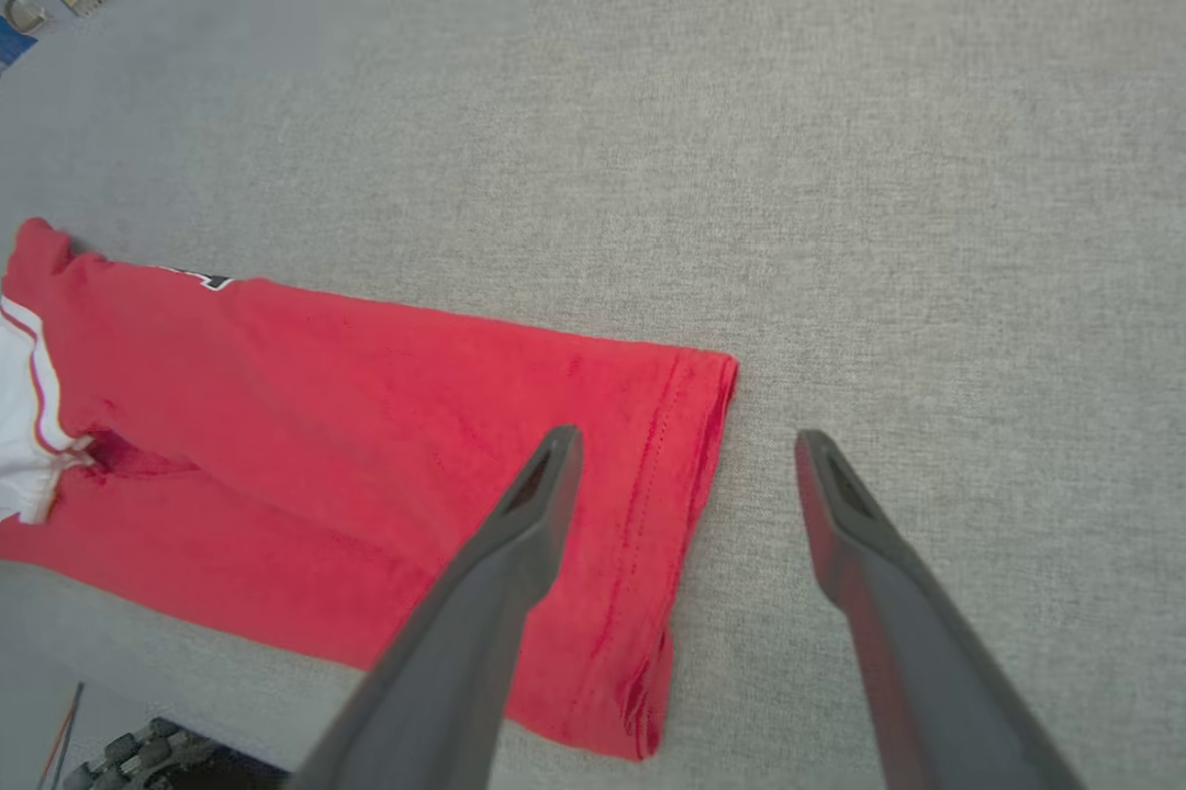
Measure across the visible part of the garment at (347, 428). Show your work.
Physical size ≈ 13.6 cm
Edges: (301, 652), (373, 303)
Size in the image = √((373 − 301)² + (652 − 303)²) = 356 px
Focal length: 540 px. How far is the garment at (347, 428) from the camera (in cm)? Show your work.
Distance from the camera = focal length × physical size ÷ size in the image = 540 × 13.6 ÷ 356 = 20.6 cm
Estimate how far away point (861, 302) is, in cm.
17.7
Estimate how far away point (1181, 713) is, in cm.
13.5
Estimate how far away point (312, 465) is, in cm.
20.0
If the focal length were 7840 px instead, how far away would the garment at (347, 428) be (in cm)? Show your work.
Distance from the camera = focal length × physical size ÷ size in the image = 7840 × 13.6 ÷ 356 = 299.5 cm
